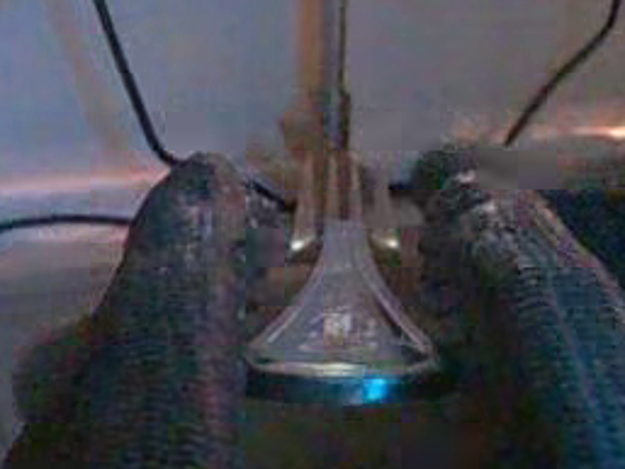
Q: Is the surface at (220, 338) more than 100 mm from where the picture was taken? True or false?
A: False.
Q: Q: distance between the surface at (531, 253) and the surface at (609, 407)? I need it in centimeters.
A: Estimated: 1.9 cm.
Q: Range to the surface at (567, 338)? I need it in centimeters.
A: I'd estimate 7.0 cm.
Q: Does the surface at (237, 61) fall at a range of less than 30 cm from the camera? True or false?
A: False.
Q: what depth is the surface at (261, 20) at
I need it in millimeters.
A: 618 mm, roughly.
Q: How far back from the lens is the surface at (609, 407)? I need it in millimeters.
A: That's 65 mm.
